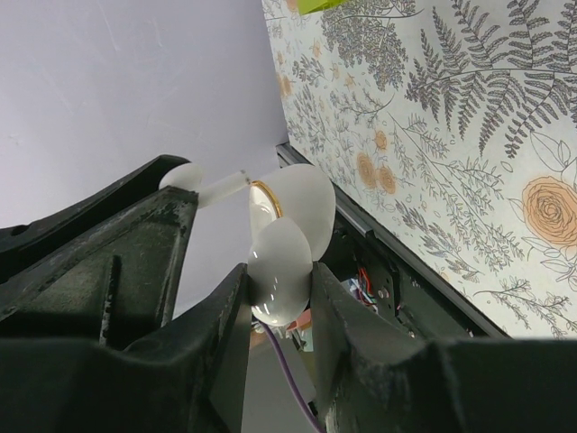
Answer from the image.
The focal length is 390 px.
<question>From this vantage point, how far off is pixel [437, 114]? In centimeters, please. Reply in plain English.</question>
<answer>Maybe 27.2 cm.</answer>
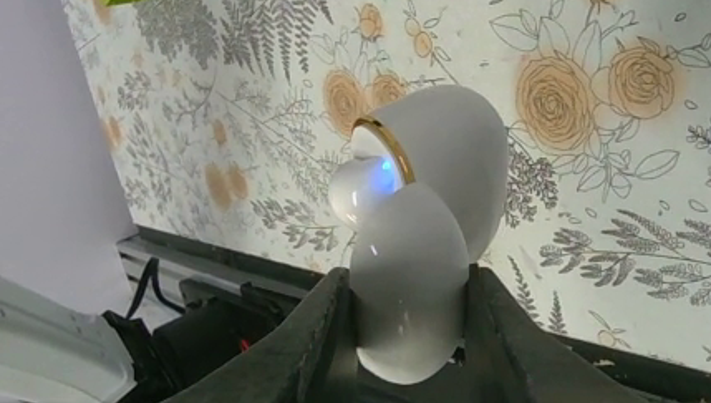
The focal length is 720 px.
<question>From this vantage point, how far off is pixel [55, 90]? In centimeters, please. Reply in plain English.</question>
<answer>Maybe 84.6 cm.</answer>
